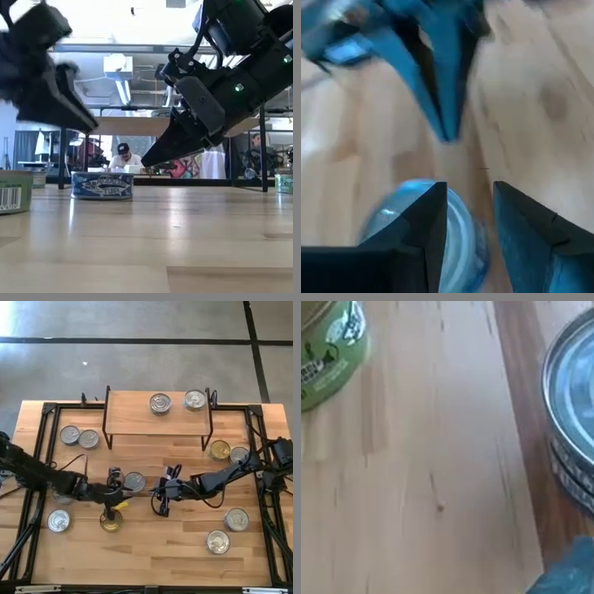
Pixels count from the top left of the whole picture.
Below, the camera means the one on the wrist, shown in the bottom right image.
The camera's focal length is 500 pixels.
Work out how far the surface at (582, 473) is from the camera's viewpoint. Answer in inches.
The depth is 5.6in.
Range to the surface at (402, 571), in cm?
16.0cm from the camera.
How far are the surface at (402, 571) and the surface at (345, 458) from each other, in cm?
Close to 5.1cm.
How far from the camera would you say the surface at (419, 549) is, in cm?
16.3cm or so.
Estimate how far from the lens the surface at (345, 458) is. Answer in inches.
Roughly 7.5in from the viewpoint.
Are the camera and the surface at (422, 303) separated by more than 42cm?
No.
